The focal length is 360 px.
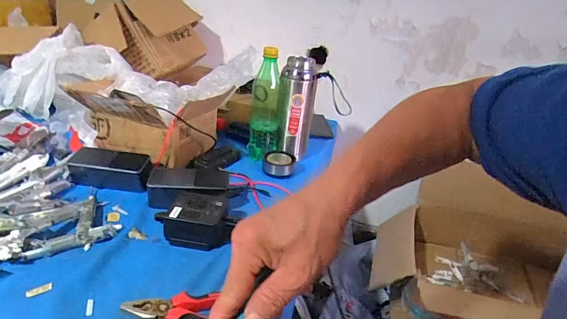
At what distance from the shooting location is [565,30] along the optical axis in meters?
0.880

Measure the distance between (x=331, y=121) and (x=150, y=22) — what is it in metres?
0.572

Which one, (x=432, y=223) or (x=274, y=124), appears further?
(x=432, y=223)

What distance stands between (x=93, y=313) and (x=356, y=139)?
2.796ft

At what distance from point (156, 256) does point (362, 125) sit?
0.757 m

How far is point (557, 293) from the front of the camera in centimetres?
26.5

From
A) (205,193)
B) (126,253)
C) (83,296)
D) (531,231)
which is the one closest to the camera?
(83,296)

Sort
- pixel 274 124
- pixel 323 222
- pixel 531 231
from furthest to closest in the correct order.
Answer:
pixel 531 231 > pixel 274 124 > pixel 323 222

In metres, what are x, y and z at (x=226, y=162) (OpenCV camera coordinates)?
(-0.118, 0.007, 0.738)

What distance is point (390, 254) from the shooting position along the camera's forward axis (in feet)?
2.998

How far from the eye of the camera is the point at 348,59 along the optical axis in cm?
99.5

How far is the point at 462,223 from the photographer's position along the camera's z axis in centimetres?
103.6

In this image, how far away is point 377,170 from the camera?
30.4cm

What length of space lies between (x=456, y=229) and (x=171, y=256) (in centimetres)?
85.2

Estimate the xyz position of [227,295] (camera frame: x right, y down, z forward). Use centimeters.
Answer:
(-4.2, 10.1, 26.8)

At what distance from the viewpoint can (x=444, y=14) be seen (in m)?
0.934

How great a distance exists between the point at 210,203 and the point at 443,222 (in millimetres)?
765

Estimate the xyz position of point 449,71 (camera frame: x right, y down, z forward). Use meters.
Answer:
(0.480, -0.254, 1.040)

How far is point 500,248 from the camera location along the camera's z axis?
40.79 inches

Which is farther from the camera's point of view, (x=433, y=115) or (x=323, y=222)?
(x=433, y=115)

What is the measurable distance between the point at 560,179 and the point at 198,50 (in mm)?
897

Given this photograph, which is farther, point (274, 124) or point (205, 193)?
point (274, 124)

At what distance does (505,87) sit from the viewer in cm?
33.9
